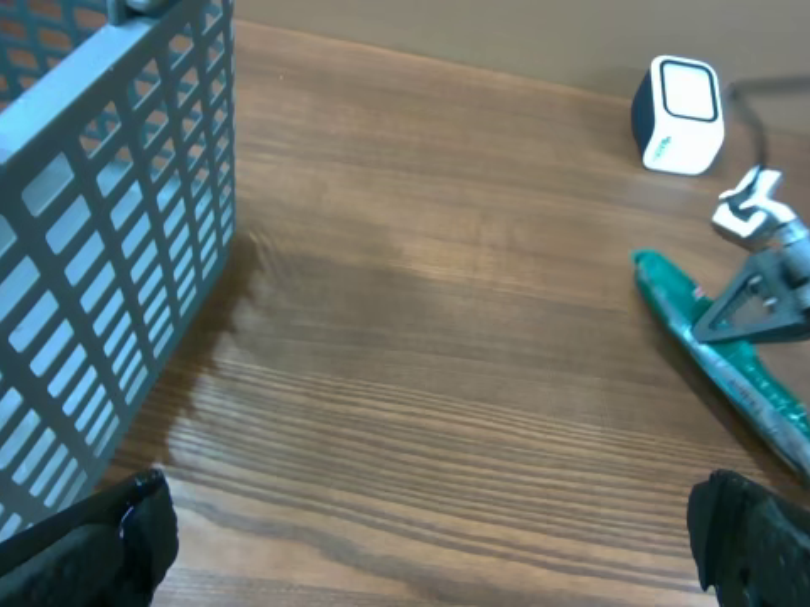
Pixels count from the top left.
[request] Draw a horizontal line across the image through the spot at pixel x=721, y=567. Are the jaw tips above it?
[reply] Yes.
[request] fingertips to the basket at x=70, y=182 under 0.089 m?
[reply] No
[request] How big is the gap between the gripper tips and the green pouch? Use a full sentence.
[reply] Measured from the fingertips, the green pouch is 0.431 m away.
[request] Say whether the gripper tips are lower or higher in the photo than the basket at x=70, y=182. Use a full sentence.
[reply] The gripper tips are lower in the photo.
